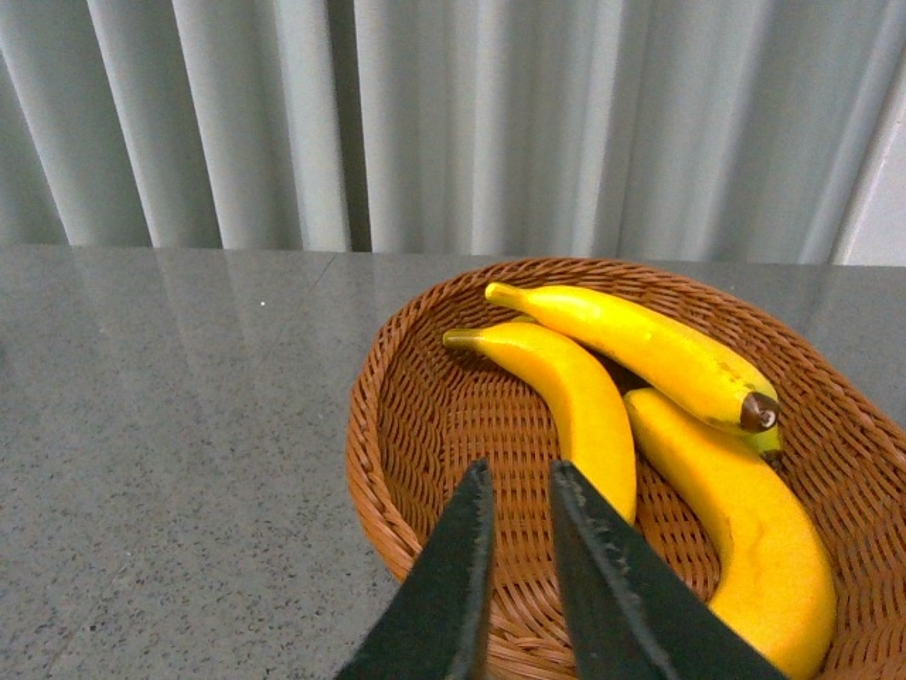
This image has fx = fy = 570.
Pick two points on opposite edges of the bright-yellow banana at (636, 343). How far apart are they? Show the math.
Physical size ≈ 3.7 cm
Opposite edges: (624, 366), (654, 312)
Size in pixels = sqrt((654 - 624)^2 + (366 - 312)^2) = 62 px
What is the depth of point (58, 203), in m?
0.636
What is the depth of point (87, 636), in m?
0.240
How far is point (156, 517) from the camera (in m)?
0.296
